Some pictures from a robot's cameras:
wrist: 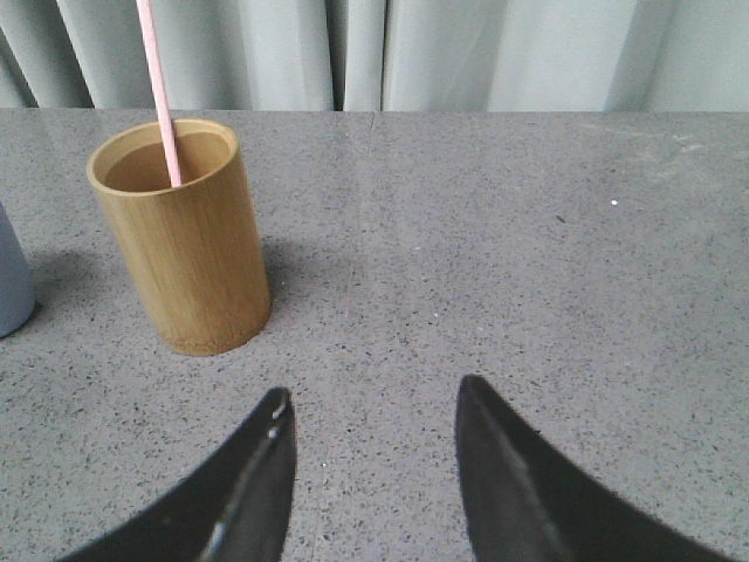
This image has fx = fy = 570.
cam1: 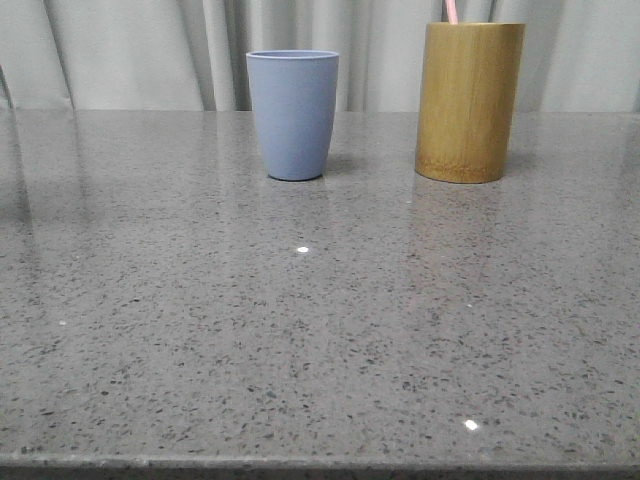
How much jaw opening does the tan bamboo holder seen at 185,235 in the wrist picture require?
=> 0.077 m
